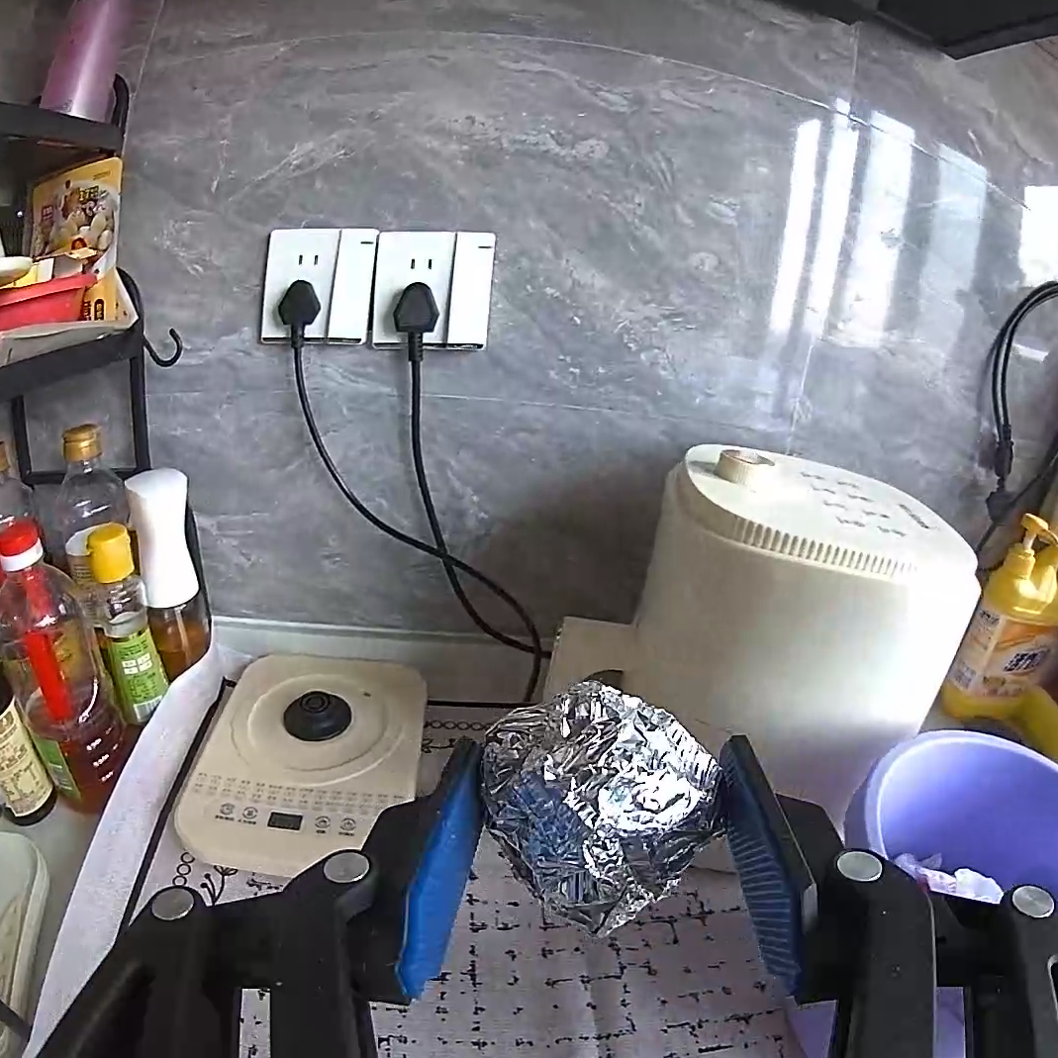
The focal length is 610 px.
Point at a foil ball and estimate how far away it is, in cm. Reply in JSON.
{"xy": [600, 803], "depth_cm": 9.8}
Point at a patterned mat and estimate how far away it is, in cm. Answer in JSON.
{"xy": [600, 1054], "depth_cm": 27.1}
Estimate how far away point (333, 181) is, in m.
0.336
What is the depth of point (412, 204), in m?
0.357
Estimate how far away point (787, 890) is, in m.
0.077
